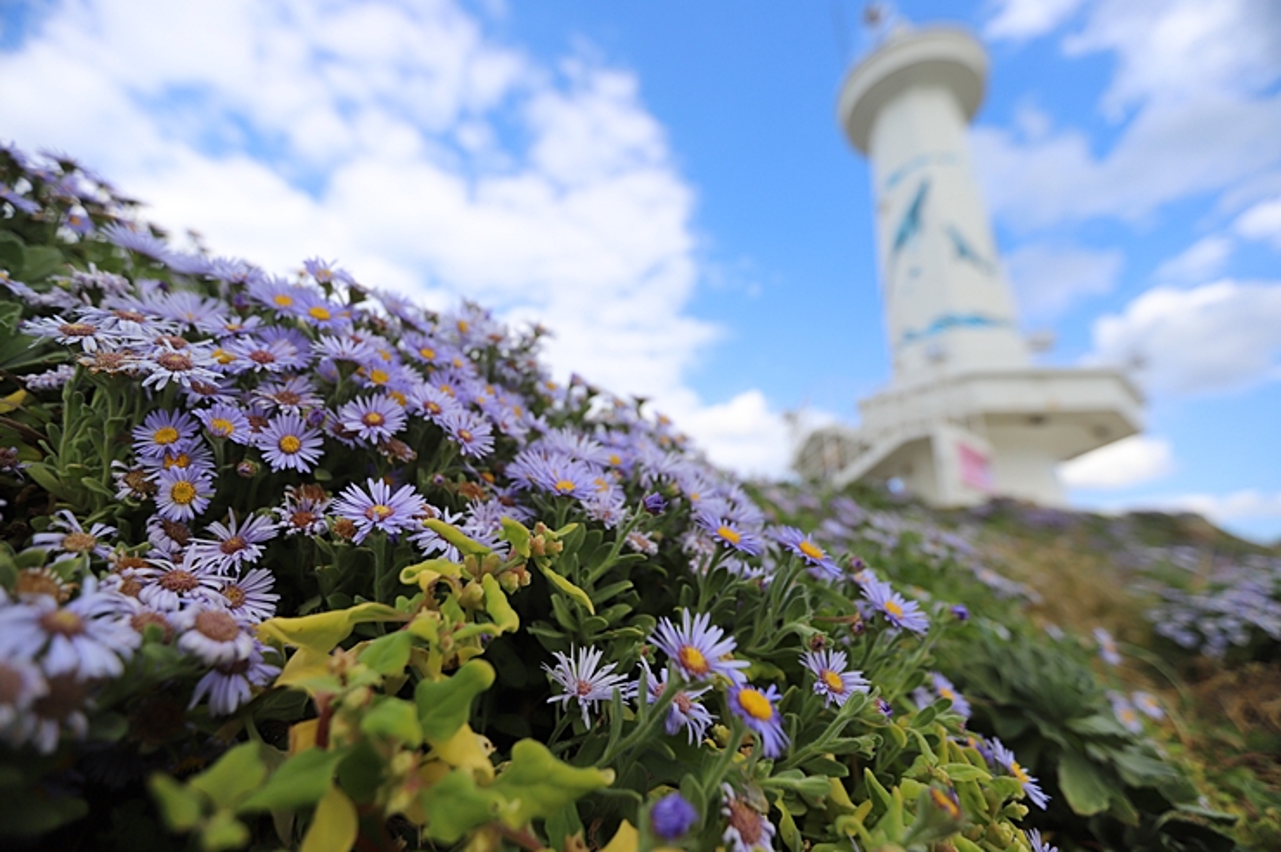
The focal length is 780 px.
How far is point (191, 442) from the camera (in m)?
0.338
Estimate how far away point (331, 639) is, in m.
0.260
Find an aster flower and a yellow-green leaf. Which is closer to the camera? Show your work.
Aster flower: at (698, 648), depth ≈ 30.0 cm
Yellow-green leaf: at (324, 626), depth ≈ 26.0 cm
Comparison: 26.0 < 30.0
Closer: yellow-green leaf
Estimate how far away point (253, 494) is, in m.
0.346
